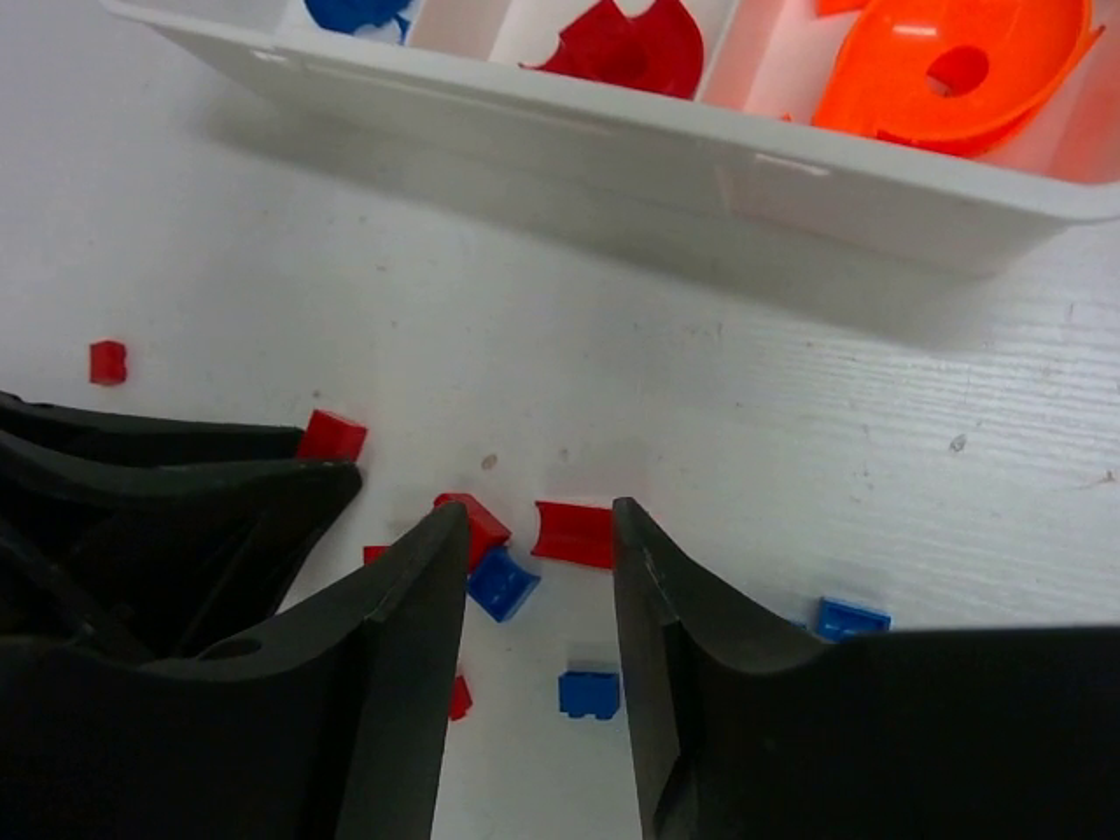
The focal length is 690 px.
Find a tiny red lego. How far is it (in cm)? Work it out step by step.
Pixel: (333, 438)
Endpoints: (305, 431), (360, 451)
Span in pixels = √((360 - 305)² + (451 - 431)²) = 59 px
Real span ≈ 1.9 cm
Depth = focal length · real span / span in pixels = 690 · 1.9 / 59 = 22.2 cm
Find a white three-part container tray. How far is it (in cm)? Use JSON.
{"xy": [721, 153], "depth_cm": 14.4}
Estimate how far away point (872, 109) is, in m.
0.158
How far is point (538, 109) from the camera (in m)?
0.157
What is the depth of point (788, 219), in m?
0.178
